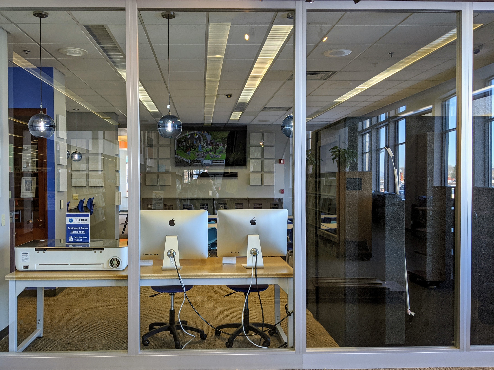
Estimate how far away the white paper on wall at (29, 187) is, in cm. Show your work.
Edges: (28, 177), (28, 197)
Physical span ≈ 17.2 cm
Apparent span = 197 − 177 = 20 px
Focal length ≈ 340 px
Distance from the camera = focal length × physical span / apparent span = 340 × 17.2 / 20 = 292.4 cm
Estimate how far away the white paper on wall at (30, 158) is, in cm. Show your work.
Edges: (29, 144), (28, 171)
Physical span ≈ 22.3 cm
Apparent span = √((29 − 28)² + (171 − 144)²) = 27 px
Distance from the camera = focal length × physical span / apparent span = 340 × 22.3 / 27 = 280.8 cm
